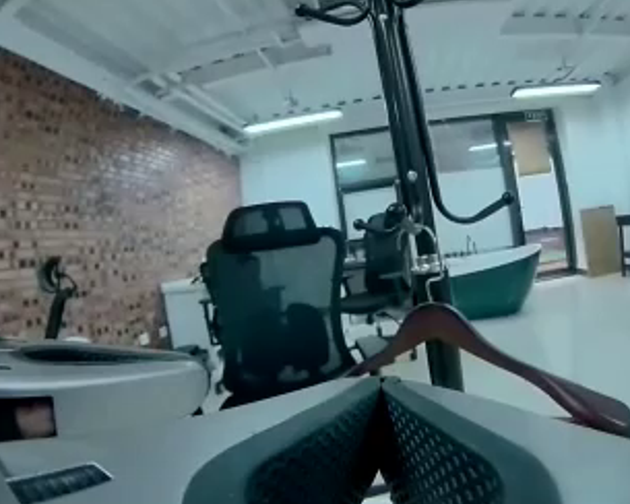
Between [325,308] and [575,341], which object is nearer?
[325,308]

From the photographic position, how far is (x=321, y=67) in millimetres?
3398

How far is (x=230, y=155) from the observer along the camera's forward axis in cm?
501.5

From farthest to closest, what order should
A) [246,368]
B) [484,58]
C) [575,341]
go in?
[484,58]
[575,341]
[246,368]

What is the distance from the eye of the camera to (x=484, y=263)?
3515 mm

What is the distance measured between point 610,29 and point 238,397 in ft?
15.826

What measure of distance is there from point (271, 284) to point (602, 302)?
12.652ft

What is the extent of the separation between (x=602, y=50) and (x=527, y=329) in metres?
3.901

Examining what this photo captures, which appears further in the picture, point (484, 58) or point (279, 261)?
point (484, 58)

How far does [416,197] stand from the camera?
40.8cm

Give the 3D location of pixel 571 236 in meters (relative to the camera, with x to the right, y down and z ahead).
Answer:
(4.345, -0.194, 4.237)

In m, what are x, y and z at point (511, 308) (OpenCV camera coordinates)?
(2.338, 0.740, 3.299)

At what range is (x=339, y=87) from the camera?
396.5 centimetres

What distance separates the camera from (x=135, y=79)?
2926mm

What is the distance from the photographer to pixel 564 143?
13.305 feet

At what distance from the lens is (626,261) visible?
3469mm

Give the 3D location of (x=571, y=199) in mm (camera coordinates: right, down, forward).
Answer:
(4257, -836, 4095)

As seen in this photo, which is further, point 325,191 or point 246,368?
point 325,191

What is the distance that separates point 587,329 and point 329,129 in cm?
462.2

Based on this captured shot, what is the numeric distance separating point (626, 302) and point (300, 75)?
4.780 m

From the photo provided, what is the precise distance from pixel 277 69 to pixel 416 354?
334.3cm

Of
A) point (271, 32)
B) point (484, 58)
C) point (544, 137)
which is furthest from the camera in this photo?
point (544, 137)

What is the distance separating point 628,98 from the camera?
298.4 centimetres
